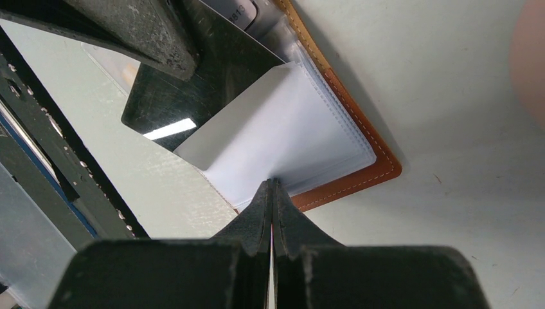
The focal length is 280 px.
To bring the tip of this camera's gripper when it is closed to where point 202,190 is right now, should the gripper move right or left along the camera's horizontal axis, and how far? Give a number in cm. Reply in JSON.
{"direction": "left", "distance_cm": 4.7}

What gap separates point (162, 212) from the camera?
21.7 centimetres

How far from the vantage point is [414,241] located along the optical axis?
0.473ft

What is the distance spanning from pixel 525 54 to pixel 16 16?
167 mm

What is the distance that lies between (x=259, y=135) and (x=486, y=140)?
0.311 ft

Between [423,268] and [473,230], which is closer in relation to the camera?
[423,268]

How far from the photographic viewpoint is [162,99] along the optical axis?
13.1cm

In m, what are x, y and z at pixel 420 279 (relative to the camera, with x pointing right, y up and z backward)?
(0.016, -0.014, -0.030)

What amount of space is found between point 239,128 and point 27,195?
0.286 meters

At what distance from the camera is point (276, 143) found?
0.440ft

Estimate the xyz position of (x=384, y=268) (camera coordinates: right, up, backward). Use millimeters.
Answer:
(12, -13, -31)

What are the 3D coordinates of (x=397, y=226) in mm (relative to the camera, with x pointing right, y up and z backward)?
(64, -37, -143)

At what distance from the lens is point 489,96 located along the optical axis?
0.101 m

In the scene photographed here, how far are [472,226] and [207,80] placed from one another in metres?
0.139

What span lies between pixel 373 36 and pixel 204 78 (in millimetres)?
72

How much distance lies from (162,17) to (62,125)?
0.168 m

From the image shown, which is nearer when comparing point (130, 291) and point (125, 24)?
point (130, 291)

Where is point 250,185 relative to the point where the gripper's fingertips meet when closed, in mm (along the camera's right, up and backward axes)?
(-12, 0, -6)

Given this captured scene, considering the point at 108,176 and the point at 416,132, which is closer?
the point at 416,132

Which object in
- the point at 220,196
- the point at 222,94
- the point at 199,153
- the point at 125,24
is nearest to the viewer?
the point at 125,24

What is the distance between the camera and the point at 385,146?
122mm

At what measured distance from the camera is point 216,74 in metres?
0.119

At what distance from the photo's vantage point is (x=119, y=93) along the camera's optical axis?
0.558 feet

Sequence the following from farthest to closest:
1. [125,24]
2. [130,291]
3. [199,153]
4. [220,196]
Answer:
1. [220,196]
2. [199,153]
3. [125,24]
4. [130,291]

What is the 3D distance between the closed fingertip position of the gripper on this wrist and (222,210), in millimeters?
56

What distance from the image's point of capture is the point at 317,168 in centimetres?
13.2

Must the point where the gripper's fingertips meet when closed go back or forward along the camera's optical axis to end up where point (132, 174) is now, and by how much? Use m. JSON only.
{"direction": "forward", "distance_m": 0.058}
